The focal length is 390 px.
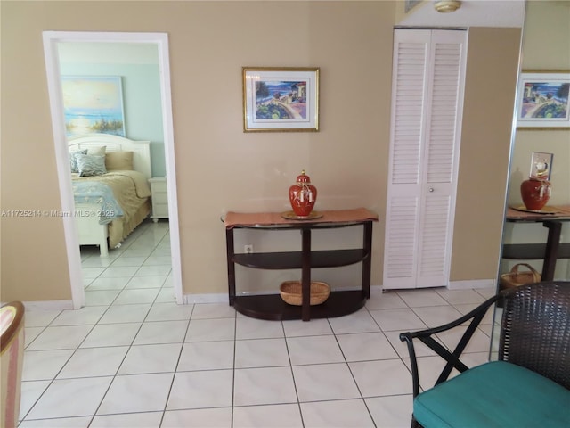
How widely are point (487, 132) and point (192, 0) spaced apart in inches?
100

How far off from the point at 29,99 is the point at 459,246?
361 cm

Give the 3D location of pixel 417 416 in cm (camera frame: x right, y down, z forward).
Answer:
(48, 73, 140)

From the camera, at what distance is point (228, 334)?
8.98ft

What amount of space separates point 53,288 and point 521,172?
11.0 feet

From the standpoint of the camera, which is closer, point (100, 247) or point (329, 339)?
point (329, 339)

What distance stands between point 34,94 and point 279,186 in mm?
1908

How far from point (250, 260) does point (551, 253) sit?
1906mm

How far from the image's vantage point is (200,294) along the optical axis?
3.24 metres

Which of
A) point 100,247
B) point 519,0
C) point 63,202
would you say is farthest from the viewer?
point 100,247

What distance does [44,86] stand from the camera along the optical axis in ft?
9.27

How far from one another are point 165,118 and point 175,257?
1095mm

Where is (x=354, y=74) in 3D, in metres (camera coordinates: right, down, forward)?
(0.53, -1.08, 3.02)

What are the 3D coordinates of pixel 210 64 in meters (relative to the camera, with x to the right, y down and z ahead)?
(-0.55, -1.11, 2.91)

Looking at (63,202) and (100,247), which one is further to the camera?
(100,247)

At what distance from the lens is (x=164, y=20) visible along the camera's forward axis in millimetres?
2826

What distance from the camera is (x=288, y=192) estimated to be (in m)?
3.14

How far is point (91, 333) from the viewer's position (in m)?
2.79

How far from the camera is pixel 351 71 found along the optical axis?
3018 millimetres

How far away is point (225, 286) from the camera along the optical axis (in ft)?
10.7

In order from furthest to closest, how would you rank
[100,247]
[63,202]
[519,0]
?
1. [100,247]
2. [63,202]
3. [519,0]

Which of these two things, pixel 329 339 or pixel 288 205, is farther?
pixel 288 205

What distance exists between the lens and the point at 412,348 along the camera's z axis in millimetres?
1470
